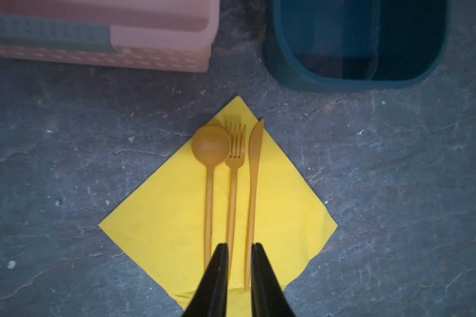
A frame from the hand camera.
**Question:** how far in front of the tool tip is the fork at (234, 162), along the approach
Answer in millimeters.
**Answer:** Approximately 115mm.

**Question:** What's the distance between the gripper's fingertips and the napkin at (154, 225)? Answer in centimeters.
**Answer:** Around 13.9cm to the napkin at (154, 225).

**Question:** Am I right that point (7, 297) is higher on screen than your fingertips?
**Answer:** No.

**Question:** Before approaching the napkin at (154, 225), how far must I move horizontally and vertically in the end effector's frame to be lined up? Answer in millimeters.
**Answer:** You'd move 91mm left and 67mm down.

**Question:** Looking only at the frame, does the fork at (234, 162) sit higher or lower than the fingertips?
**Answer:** The fork at (234, 162) is higher in the frame.

